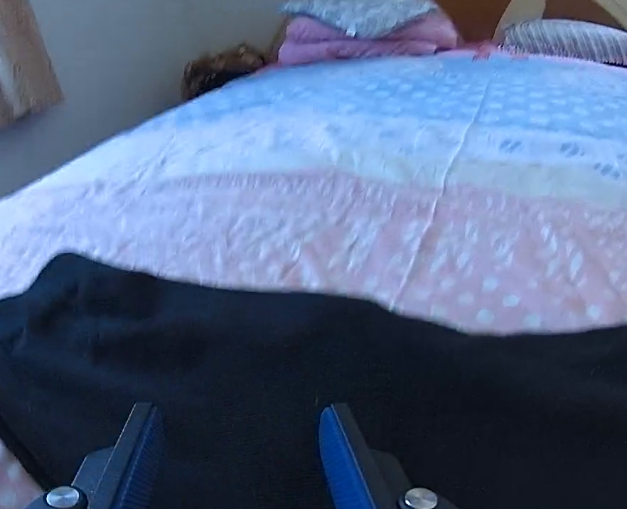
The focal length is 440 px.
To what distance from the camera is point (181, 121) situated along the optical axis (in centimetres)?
83.2

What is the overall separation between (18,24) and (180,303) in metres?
1.54

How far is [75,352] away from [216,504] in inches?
5.44

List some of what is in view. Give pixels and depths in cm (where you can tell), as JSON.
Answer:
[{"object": "bed", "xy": [446, 180], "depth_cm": 38.2}, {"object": "striped pillow", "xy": [581, 41]}]

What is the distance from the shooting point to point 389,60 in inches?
45.70

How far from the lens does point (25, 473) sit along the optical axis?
0.529 feet

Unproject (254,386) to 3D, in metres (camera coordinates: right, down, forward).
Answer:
(-0.025, 0.058, 0.184)

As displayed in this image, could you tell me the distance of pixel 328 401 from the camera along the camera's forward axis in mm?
169

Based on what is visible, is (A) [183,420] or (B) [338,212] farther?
(B) [338,212]

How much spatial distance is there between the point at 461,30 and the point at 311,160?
56.36 inches

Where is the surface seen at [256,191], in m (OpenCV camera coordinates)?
(-0.055, -0.062, 0.425)

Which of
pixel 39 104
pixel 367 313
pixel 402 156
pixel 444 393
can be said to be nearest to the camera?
pixel 444 393

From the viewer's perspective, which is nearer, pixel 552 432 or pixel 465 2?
pixel 552 432

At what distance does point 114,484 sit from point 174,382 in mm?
126

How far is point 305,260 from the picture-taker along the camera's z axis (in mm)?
304

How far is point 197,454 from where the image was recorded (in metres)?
0.15

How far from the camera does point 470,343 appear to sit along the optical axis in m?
0.18

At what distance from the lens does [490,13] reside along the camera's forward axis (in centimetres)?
141.6
